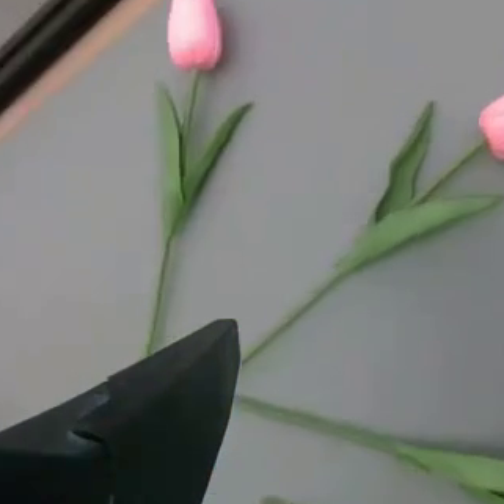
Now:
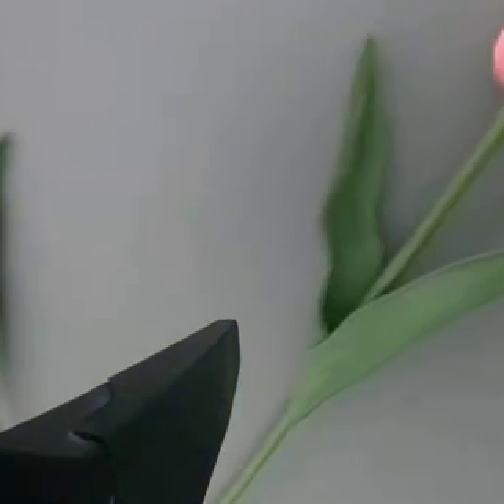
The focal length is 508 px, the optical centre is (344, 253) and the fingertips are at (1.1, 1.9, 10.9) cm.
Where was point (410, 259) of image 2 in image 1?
[424, 198]
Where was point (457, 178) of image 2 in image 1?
[454, 166]
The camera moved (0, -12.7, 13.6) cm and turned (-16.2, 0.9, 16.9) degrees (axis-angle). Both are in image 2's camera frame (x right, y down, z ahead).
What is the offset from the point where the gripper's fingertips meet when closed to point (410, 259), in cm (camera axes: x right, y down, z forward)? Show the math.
In image 1: (424, 198)
Lens distortion: small
Without the rotation = (424, 198) rotated by (16.2, -0.9, -16.9) degrees = (379, 24)
Parallax in y = 24 - 259 = -235 px
Pixels from centre = 24 - 253 = -229 px
Depth = (focal length · move down - pixels from centre · move ahead) / parallax = (508 · (-12.7) - (-229) · 13.6) / (-235) = (-6451.6 - (-3114.4)) / (-235) = -3337.2 / (-235) = 14.2 cm
Right of the camera = (x - centre x) · depth / focal length = (410 - 344) · 14.2 / 508 = 1.8 cm
Down from the camera = (y - centre y) · depth / focal length = (259 - 253) · 14.2 / 508 = 0.2 cm
Offset = (right, down, depth) - fingertips = (1.8, 0.2, 14.2) - (1.1, 1.9, 10.9) = (0.7, -1.7, 3.3) cm
Is that point where the fingertips would close? no
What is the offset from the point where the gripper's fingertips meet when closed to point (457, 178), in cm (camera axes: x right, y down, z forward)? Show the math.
In image 1: (454, 166)
Lens distortion: small
Without the rotation = (454, 166) rotated by (16.2, -0.9, -16.9) degrees = (401, -23)
Parallax in y = -23 - 178 = -201 px
Pixels from centre = -23 - 253 = -276 px
Depth = (focal length · move down - pixels from centre · move ahead) / parallax = (508 · (-12.7) - (-276) · 13.6) / (-201) = (-6451.6 - (-3753.6)) / (-201) = -2698 / (-201) = 13.4 cm
Right of the camera = (x - centre x) · depth / focal length = (457 - 344) · 13.4 / 508 = 3.0 cm
Down from the camera = (y - centre y) · depth / focal length = (178 - 253) · 13.4 / 508 = -2.0 cm
Offset = (right, down, depth) - fingertips = (3.0, -2.0, 13.4) - (1.1, 1.9, 10.9) = (1.9, -3.9, 2.5) cm
Is that point where the fingertips would close? no
